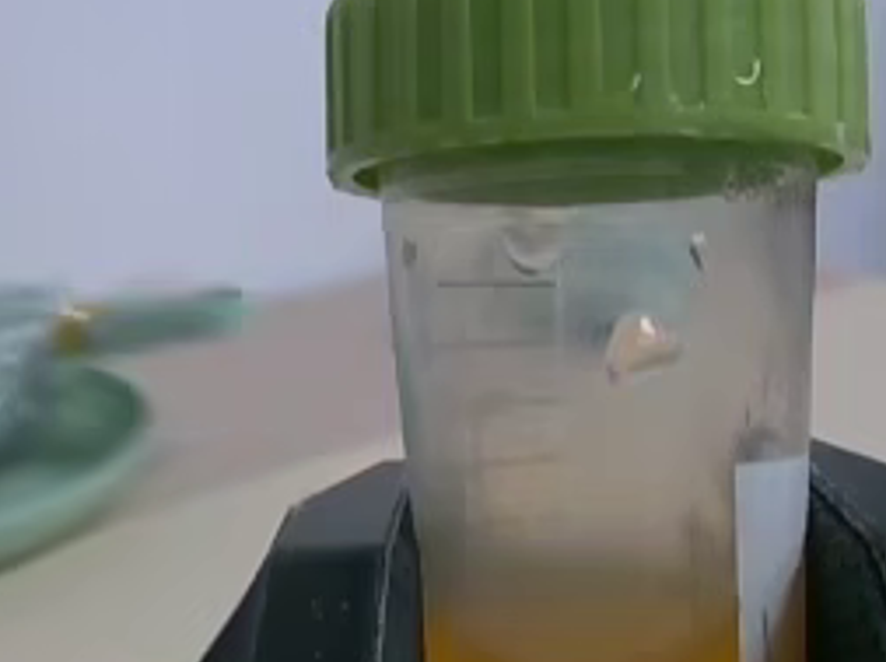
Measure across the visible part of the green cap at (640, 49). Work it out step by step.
Physical span ≈ 3.1 cm
Edges: (327, 64), (863, 40)
Span in the image = √((863 - 327)² + (64 - 40)²) = 537 px
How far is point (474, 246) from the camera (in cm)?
8.1
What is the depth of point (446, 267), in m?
0.08
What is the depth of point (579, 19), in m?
0.07
